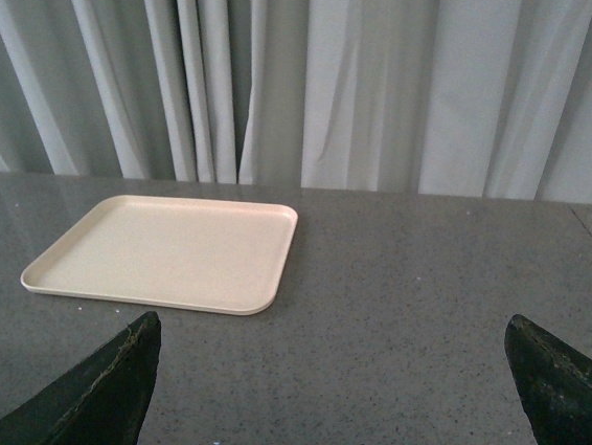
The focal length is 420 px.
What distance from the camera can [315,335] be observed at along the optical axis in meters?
0.416

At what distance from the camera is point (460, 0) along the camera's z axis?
1.671 ft

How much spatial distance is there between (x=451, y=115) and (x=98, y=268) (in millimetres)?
515

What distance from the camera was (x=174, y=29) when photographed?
0.603 m

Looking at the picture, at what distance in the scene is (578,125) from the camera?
0.575m

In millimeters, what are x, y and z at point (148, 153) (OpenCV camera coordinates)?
(-262, -122, 740)

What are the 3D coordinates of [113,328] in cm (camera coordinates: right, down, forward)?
(-19.0, 11.0, 43.0)

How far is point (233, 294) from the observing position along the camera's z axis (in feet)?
1.544

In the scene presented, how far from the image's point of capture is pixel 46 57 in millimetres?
663

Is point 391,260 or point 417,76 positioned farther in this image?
point 417,76

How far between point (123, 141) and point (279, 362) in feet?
1.638

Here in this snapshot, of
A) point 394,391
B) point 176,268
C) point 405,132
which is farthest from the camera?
point 405,132

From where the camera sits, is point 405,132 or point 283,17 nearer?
point 283,17

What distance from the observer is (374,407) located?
344 mm

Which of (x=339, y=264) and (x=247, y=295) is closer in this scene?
(x=247, y=295)

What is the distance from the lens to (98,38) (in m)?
0.612

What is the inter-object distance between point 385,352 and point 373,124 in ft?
1.176

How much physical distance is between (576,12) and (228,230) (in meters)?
0.503

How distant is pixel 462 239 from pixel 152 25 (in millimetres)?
523

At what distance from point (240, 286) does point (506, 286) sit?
309 millimetres

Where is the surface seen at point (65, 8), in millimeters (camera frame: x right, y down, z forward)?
(-345, -320, 628)

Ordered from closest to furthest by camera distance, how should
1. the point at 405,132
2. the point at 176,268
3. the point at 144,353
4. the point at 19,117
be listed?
the point at 144,353
the point at 176,268
the point at 405,132
the point at 19,117

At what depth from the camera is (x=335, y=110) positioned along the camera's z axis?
60.8 centimetres
